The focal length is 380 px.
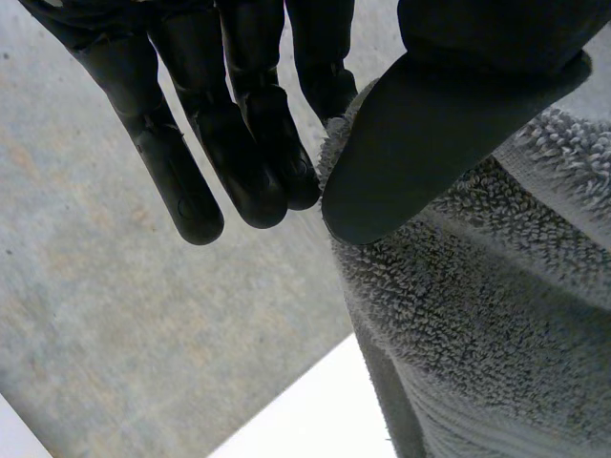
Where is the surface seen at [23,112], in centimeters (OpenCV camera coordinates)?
(-46.5, -19.8, 61.0)

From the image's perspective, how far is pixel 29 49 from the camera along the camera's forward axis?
62.0 centimetres

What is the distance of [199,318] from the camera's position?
0.661 meters

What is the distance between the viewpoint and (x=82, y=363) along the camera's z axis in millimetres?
607

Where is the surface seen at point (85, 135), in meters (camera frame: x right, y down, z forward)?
(-0.377, -0.166, 0.633)

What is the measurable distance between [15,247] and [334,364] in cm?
55.8

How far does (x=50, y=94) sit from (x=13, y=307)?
0.354 m

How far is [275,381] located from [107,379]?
28.3cm

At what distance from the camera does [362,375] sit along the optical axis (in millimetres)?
563

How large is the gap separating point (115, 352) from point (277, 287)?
0.964ft

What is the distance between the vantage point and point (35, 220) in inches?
23.77

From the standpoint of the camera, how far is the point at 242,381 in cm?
67.3

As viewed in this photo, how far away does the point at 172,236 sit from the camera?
0.660 m

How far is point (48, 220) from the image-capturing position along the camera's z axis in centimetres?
60.8

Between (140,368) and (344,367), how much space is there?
343 mm

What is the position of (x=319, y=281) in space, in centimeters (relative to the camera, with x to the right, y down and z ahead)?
(2.5, 9.4, 72.6)

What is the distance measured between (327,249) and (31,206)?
51.2 cm

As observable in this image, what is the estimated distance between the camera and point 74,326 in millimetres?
608
